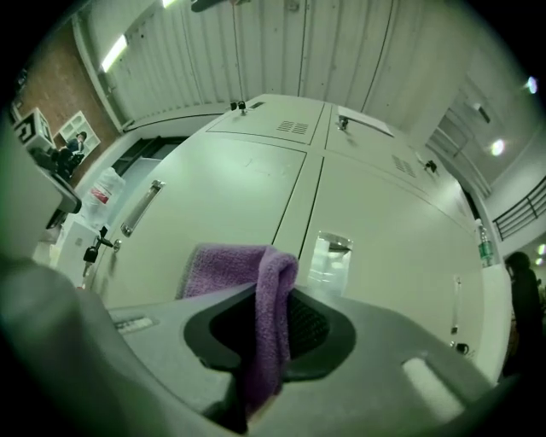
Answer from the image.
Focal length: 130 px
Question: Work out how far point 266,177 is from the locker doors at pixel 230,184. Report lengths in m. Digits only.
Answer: 0.053

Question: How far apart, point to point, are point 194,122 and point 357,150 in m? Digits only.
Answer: 2.340

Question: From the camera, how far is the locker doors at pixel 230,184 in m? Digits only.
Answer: 0.178

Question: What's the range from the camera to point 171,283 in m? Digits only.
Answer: 0.111

